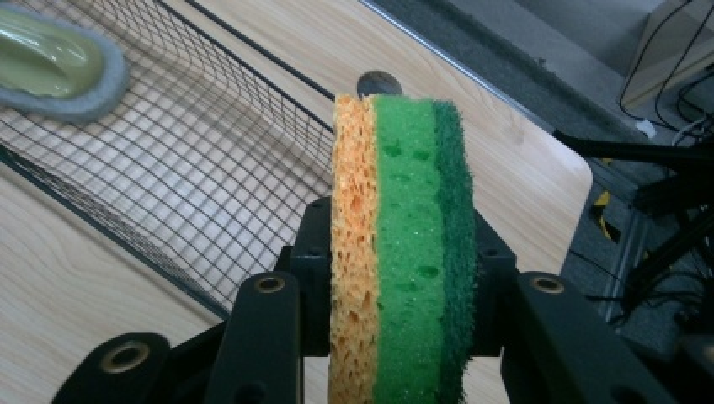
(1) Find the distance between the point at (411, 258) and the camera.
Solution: 6.7 centimetres
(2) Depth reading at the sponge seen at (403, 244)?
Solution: 6.7 centimetres
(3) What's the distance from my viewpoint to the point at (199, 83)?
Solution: 33.1 centimetres
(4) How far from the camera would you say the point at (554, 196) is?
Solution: 38.3 centimetres
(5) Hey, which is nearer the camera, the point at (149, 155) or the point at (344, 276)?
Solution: The point at (344, 276)
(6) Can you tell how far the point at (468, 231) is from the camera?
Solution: 7.0 centimetres
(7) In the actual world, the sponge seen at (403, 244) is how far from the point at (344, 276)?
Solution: 1.3 centimetres
